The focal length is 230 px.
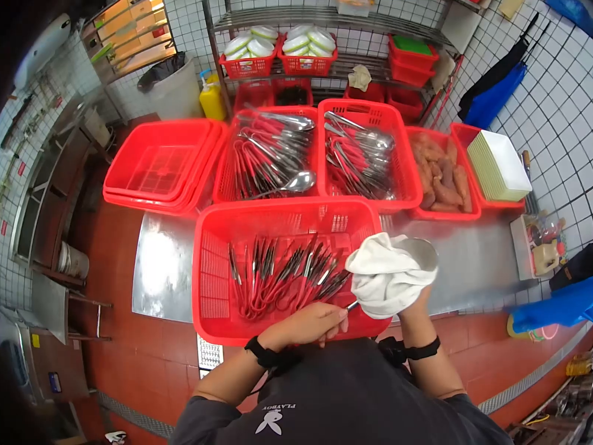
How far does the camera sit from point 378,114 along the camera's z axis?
807 millimetres

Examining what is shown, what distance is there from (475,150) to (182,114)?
2.43 meters

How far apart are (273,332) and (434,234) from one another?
699mm

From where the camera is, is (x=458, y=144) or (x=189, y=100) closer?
(x=458, y=144)

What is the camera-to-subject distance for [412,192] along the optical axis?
2.162 ft

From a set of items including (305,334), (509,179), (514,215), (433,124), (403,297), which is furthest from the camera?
(433,124)

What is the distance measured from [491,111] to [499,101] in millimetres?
99

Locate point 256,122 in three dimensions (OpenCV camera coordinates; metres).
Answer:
(-0.143, -0.336, 0.712)

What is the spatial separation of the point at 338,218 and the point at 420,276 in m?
0.44

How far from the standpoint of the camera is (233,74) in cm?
148.3

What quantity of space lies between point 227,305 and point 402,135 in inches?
32.85

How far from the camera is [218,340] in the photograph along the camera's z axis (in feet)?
1.49

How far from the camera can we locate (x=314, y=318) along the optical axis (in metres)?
0.35

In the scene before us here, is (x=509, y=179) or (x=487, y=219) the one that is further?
(x=487, y=219)

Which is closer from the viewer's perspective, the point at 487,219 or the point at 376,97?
the point at 487,219

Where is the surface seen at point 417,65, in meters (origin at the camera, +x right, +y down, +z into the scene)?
(0.941, -1.327, 1.356)

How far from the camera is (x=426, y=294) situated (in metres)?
0.29

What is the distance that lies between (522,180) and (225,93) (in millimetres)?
2174

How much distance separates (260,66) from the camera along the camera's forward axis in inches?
53.77

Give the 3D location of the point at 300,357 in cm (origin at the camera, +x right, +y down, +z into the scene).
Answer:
(0.0, 25.5, 37.9)

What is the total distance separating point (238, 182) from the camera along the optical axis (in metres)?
0.78

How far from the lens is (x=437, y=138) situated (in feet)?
2.53

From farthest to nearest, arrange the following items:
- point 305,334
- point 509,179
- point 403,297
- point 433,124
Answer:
point 433,124 > point 509,179 > point 305,334 > point 403,297
